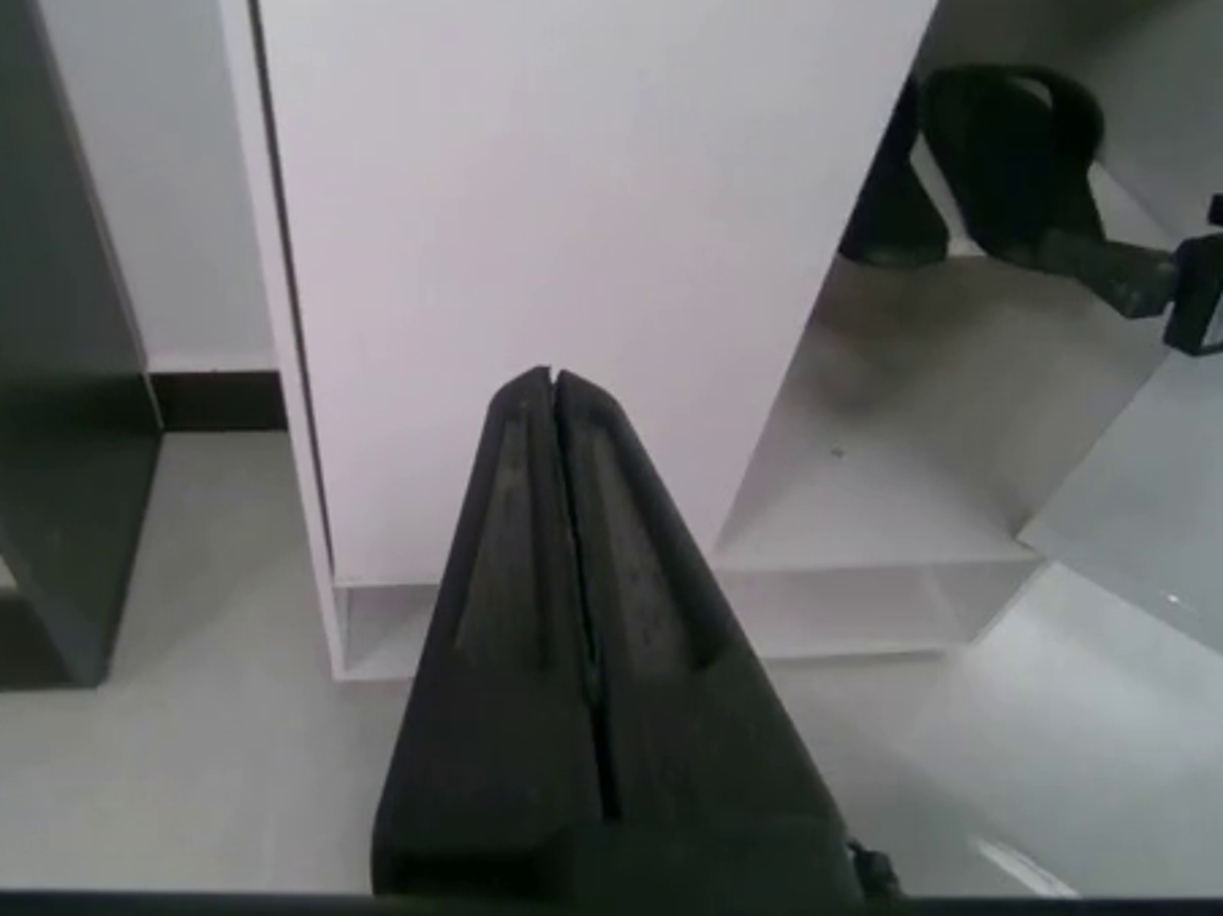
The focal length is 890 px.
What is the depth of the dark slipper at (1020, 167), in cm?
42.7
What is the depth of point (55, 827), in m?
0.485
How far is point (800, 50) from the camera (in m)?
0.284
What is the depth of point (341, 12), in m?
0.266
